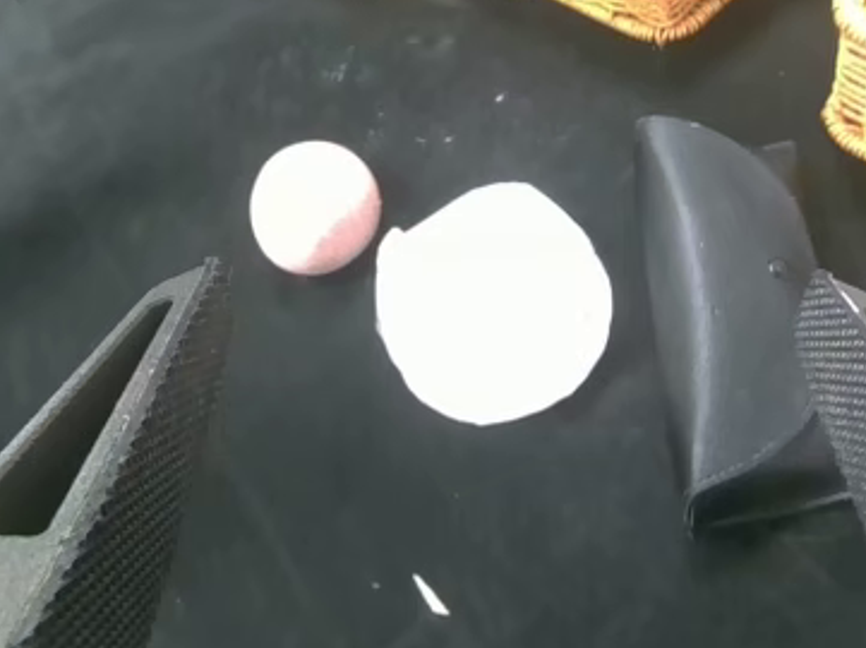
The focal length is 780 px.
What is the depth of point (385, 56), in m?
0.482
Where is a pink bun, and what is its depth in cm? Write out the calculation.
Position in the image: (313, 207)
Edges: (315, 142), (315, 274)
Span in pixels = 274 - 142 = 132 px
Physical span ≈ 6.7 cm
Distance from the camera = focal length * physical span / span in pixels = 780 * 6.7 / 132 = 39.6 cm
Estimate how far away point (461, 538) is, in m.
0.323
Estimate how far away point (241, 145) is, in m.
0.488
